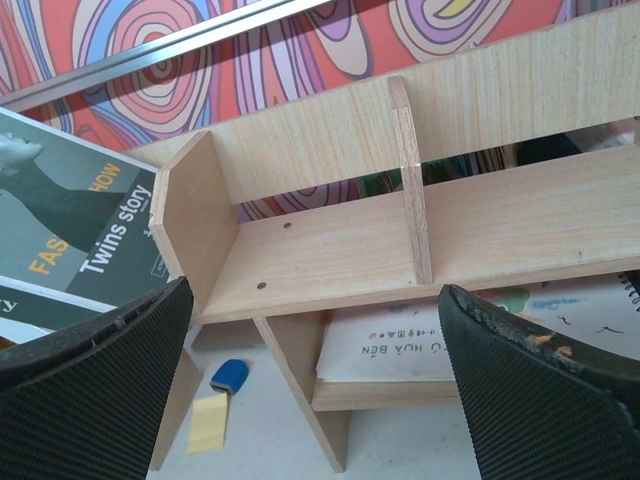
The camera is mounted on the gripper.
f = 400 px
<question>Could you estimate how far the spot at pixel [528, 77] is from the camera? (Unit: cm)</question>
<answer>30.7 centimeters</answer>
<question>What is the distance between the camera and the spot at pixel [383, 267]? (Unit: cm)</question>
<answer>29.8 centimeters</answer>
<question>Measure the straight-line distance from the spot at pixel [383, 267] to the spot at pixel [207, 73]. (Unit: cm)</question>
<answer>51.7 centimeters</answer>
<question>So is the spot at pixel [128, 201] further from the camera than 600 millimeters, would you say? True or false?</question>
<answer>False</answer>
